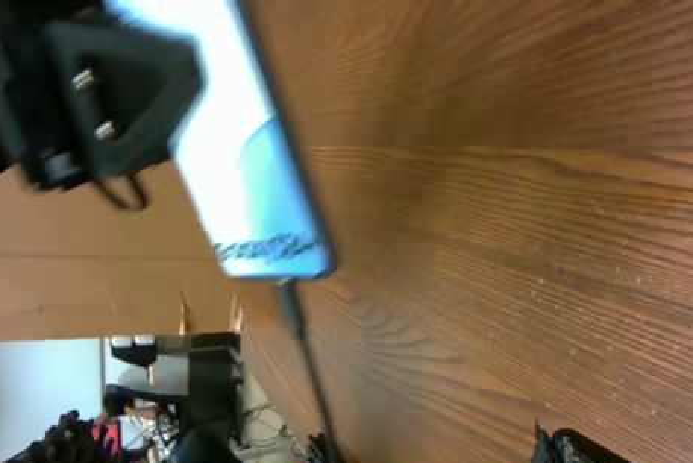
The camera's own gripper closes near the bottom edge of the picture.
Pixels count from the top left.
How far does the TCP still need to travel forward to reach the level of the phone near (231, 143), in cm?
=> 11.0
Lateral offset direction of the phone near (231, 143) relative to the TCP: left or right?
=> left
